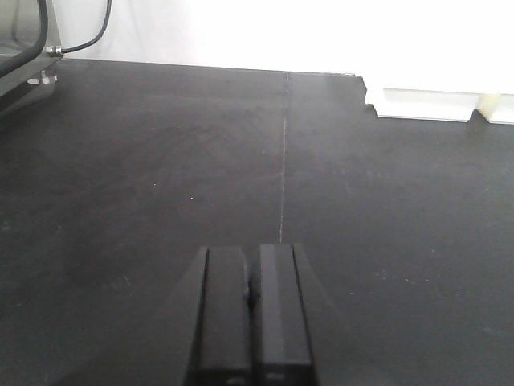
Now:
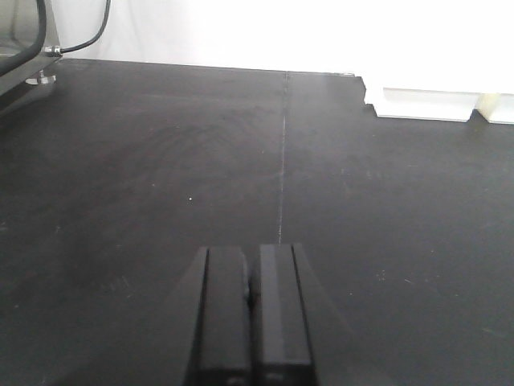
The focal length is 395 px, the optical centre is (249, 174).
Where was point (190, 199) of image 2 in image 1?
[191, 198]
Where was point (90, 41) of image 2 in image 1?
[91, 41]
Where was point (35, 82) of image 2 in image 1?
[37, 82]
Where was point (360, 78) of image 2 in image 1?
[360, 78]
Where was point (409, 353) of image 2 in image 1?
[410, 352]
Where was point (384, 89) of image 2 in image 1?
[384, 89]
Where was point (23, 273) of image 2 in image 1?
[25, 272]
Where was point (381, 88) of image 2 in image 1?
[381, 89]
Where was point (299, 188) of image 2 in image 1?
[300, 188]
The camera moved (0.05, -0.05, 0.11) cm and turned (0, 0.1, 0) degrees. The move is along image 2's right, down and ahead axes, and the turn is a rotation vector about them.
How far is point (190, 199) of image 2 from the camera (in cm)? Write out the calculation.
Match in image 1: (191, 198)
Lens distortion: small
Without the rotation = (191, 198) rotated by (0, -0.1, 0) degrees = (190, 198)
Shift in y = 198 − 199 = -1 px, too small to triangulate
Estimated depth ≈ 40.2 cm
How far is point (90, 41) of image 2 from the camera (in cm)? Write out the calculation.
Match in image 1: (91, 41)
Lens distortion: small
Without the rotation = (91, 41) rotated by (0, -0.1, 0) degrees = (90, 41)
Shift in x = 90 − 90 = 0 px, too small to triangulate
Estimated depth ≈ 74.2 cm
